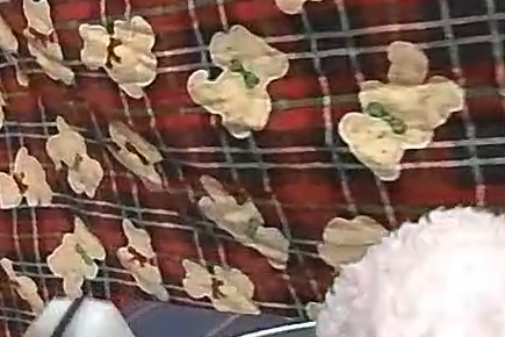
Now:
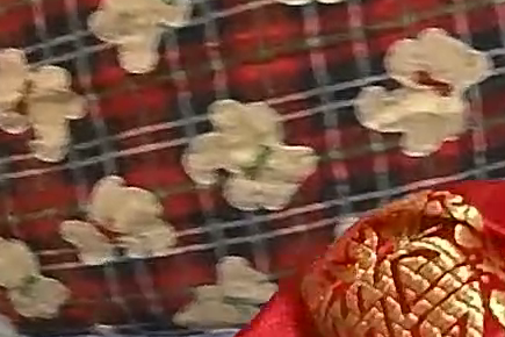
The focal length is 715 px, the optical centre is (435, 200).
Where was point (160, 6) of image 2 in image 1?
out of view
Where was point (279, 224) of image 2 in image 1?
out of view
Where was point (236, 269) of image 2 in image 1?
out of view
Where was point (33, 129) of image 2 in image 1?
out of view
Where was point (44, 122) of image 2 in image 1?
out of view
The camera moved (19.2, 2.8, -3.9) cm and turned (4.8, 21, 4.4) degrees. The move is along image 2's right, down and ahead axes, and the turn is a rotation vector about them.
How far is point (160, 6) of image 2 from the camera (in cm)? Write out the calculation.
Match in image 1: out of view, so can't triangulate
Estimated depth ≈ 38.2 cm
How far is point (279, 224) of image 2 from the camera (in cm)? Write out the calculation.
Match in image 1: out of view, so can't triangulate
Estimated depth ≈ 43.5 cm
